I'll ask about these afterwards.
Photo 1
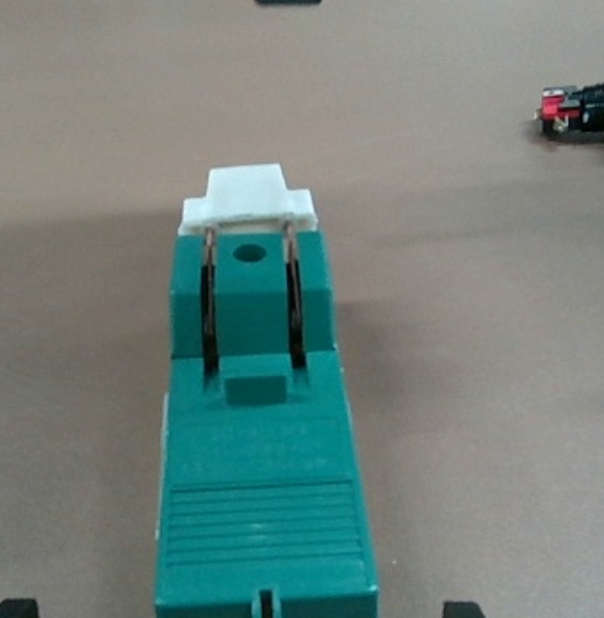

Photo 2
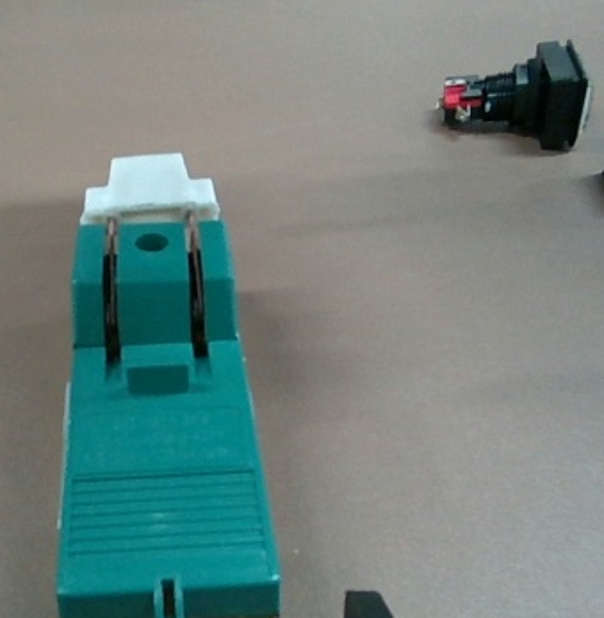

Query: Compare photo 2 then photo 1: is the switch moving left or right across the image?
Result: right
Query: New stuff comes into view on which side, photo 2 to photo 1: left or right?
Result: left
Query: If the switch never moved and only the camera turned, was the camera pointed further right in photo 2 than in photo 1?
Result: yes
